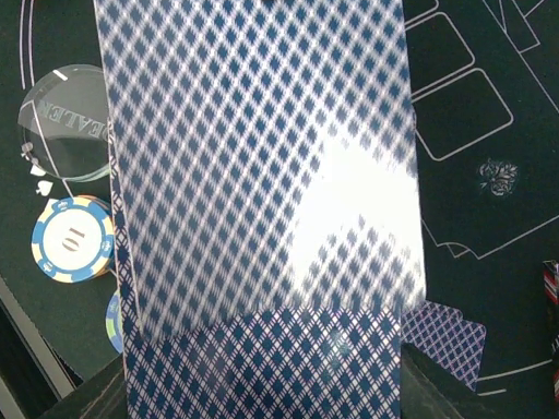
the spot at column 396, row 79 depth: 8.4 cm.
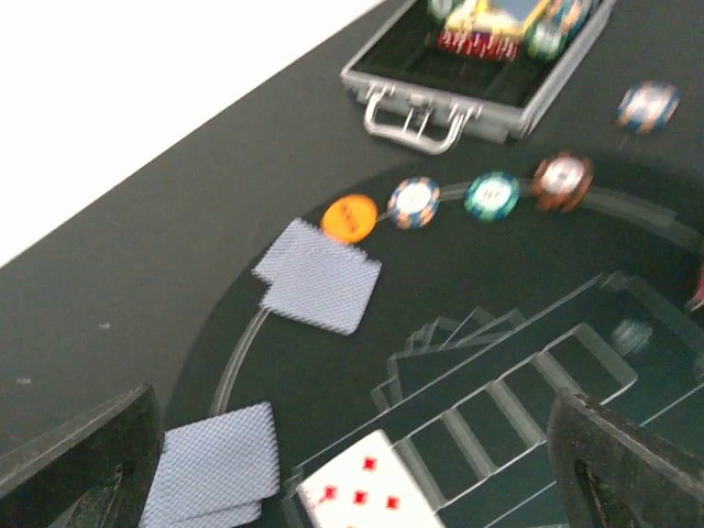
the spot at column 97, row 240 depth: 47.1 cm.
